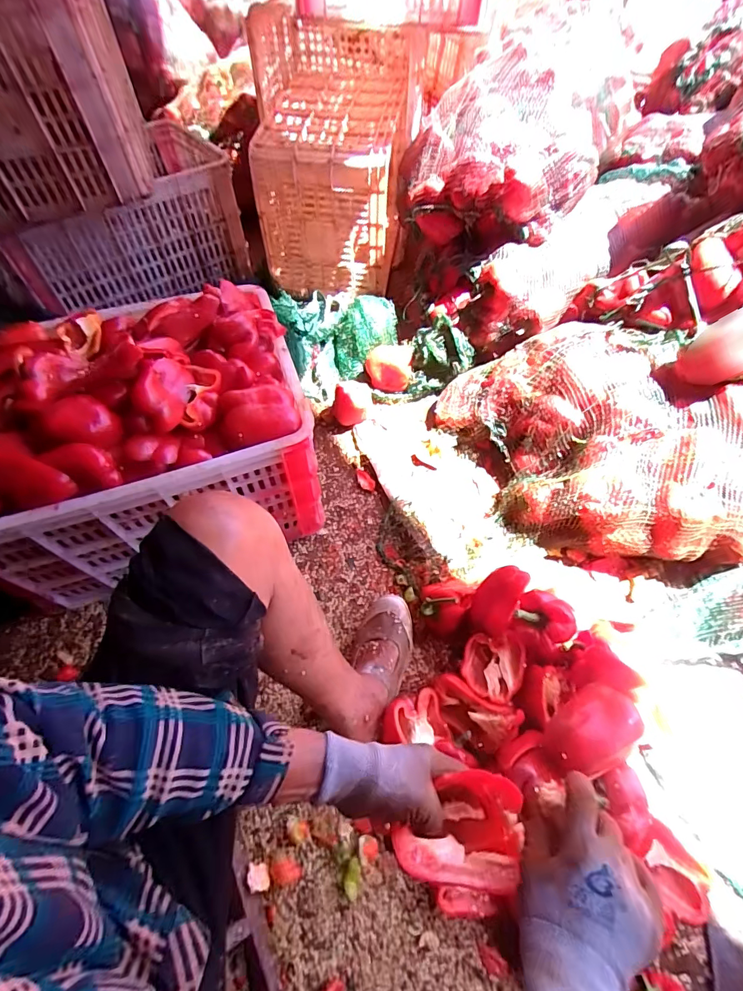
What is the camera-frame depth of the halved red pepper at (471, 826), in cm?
37.9
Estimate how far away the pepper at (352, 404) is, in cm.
95.0
